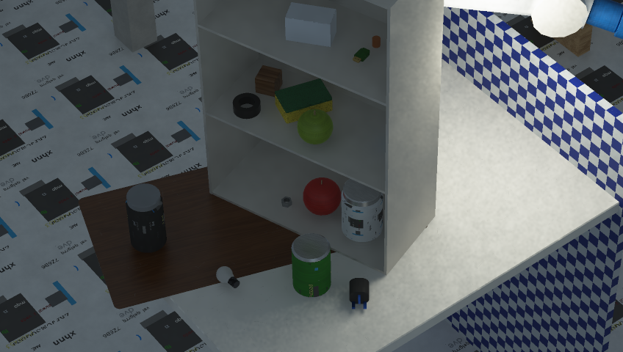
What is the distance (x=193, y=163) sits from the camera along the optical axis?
5.00 m

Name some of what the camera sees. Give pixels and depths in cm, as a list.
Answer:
- can (311, 265): 348.2 cm
- jar (145, 218): 356.3 cm

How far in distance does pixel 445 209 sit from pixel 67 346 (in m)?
1.27

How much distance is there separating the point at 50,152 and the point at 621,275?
1569mm

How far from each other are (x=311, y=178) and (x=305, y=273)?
0.32 metres

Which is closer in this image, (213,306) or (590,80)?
(213,306)

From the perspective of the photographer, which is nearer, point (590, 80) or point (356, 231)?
point (356, 231)

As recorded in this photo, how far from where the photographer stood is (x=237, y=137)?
3.75 metres

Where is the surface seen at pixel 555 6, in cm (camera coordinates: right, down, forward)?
(47.1, -32.6, 356.7)

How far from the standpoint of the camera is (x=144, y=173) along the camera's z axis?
4974 millimetres

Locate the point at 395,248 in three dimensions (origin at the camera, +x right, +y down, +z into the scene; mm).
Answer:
(162, 141, 3574)

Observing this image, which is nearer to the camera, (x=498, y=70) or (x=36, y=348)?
(x=498, y=70)

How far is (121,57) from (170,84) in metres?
0.19

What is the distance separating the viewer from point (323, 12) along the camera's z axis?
335.9 cm

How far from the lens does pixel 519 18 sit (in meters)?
5.39

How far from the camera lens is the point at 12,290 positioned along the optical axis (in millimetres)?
4691

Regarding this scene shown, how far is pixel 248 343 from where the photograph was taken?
347.7 centimetres

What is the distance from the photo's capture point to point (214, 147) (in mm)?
3678
